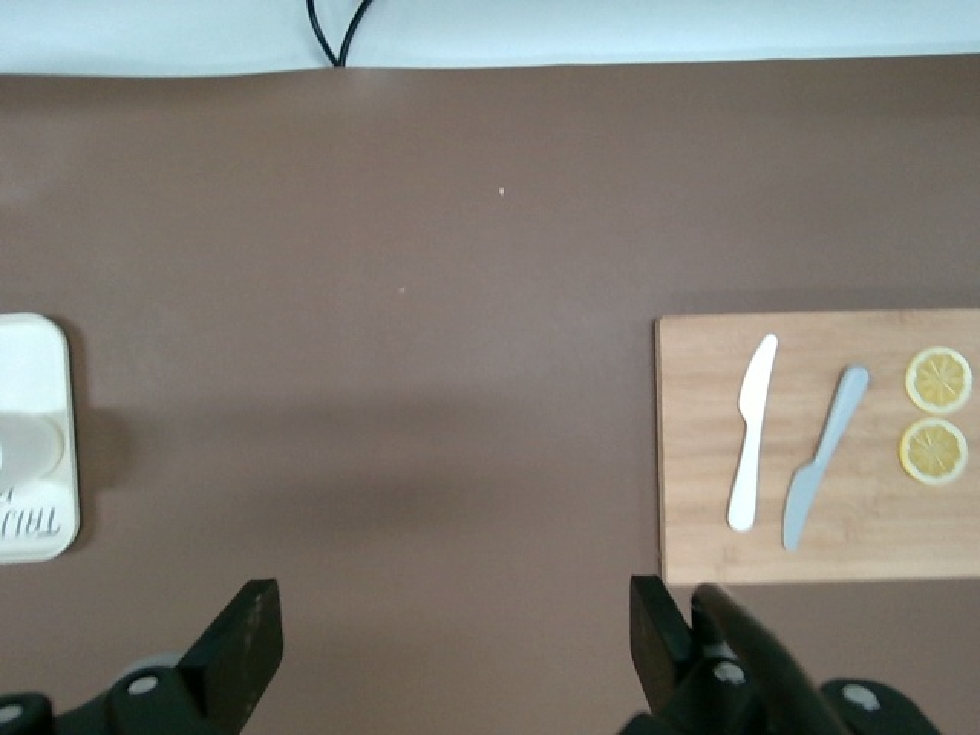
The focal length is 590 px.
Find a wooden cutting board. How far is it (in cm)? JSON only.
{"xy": [879, 524], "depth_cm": 52.1}
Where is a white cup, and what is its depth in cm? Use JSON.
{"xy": [32, 444], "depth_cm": 49.3}
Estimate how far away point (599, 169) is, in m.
0.536
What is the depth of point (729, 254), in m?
0.535
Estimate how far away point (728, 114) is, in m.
0.536
